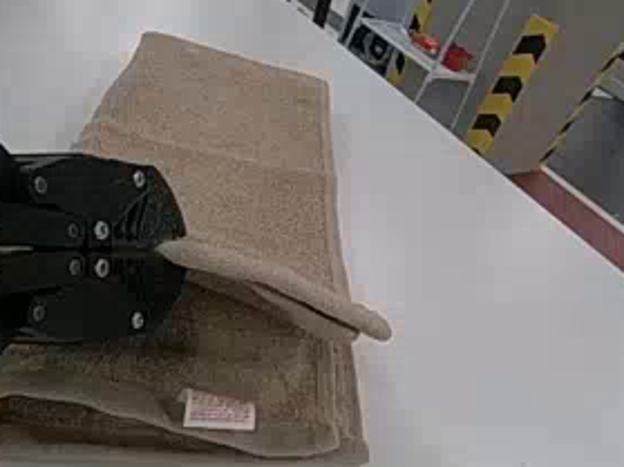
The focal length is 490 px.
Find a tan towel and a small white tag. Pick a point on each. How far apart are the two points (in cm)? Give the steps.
Tan towel: at (215, 117), depth ≈ 38.0 cm
Small white tag: at (215, 412), depth ≈ 19.9 cm
Offset in the image plane ≈ 17.7 cm
Depth offset = 38.0 − 19.9 = 18.1 cm
Total distance = √(offset in the image plane² + depth offset²) = √(17.7² + 18.1²) = 25.3 cm
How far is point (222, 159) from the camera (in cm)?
34.2
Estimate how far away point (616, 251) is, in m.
2.519
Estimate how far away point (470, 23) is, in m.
2.237
